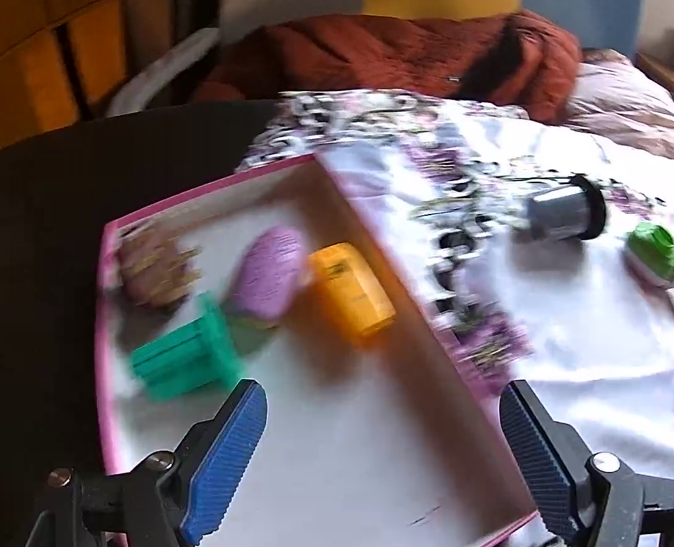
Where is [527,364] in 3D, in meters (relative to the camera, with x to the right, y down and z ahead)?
(0.117, 0.057, 0.212)

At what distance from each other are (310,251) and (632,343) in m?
0.254

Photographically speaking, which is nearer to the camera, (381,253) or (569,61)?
(381,253)

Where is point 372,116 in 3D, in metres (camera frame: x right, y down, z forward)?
(0.036, -0.174, 0.398)

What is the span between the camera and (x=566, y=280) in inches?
10.15

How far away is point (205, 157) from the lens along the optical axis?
0.379 metres

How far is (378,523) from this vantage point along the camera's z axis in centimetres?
16.1

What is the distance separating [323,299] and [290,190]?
0.125 m

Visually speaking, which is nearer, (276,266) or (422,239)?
(276,266)

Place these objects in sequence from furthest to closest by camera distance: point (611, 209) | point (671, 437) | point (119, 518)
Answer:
point (611, 209) → point (671, 437) → point (119, 518)

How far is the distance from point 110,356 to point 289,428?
0.123 m

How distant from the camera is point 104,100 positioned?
1.001 meters

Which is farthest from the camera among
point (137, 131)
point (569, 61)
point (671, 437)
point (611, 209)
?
point (569, 61)

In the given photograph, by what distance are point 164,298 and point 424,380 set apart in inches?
6.60

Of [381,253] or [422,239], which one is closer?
[381,253]

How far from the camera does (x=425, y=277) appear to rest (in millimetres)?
268

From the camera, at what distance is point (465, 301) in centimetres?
25.2

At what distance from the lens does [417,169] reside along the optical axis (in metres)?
0.348

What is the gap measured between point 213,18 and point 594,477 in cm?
116.9

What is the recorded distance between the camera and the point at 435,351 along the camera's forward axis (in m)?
0.201

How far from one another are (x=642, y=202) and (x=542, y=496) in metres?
0.420

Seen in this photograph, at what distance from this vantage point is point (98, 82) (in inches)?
37.15

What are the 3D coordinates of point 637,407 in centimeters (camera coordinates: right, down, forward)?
(19.9, 9.1, 18.5)
